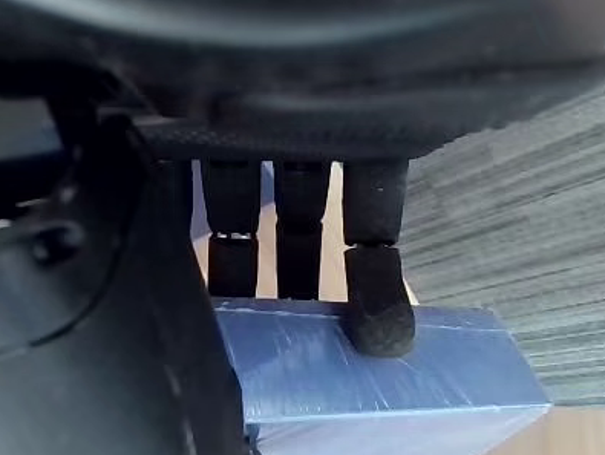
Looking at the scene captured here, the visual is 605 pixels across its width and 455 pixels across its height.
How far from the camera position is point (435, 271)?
2.597 feet

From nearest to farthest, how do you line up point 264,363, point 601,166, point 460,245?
point 264,363 → point 601,166 → point 460,245

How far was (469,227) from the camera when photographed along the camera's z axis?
736 mm

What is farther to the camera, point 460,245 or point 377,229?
point 460,245

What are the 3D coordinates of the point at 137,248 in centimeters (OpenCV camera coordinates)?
(-2.0, 0.3, 5.4)

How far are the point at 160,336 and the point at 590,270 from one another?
0.762 m

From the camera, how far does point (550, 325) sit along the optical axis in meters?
0.749

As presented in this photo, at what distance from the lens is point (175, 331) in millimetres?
59

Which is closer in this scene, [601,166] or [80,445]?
[80,445]

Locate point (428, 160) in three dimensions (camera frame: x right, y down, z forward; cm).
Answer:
(18.3, -9.6, 71.8)

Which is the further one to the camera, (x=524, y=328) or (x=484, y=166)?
(x=524, y=328)

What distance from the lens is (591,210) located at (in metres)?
0.658

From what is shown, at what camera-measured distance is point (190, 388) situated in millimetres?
61

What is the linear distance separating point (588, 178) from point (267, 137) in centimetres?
67.4

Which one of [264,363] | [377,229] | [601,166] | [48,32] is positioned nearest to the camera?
[48,32]

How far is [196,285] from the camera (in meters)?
0.065

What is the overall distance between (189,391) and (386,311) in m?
0.078

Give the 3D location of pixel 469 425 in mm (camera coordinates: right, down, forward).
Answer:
(53, 63, 148)

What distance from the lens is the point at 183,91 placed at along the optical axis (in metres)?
0.059

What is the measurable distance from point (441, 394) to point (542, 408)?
0.052 m

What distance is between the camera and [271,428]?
4.09 inches

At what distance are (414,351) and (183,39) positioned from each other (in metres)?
0.116

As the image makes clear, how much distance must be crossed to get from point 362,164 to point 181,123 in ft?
0.228
